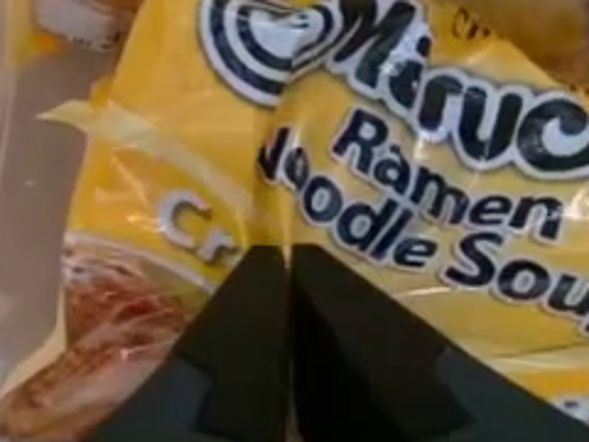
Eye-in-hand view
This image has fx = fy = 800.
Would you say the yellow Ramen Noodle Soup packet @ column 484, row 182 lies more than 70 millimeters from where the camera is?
Yes
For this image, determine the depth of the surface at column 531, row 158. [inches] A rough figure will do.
It's roughly 5 inches from the lens.
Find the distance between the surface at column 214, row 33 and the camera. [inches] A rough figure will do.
That's 4 inches.
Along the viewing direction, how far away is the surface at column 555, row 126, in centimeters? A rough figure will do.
I'd estimate 12 centimeters.
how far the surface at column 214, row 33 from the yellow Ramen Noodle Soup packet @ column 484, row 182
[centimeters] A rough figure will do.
About 4 centimeters apart.
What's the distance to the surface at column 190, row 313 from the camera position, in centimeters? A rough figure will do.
It's roughly 11 centimeters from the lens.
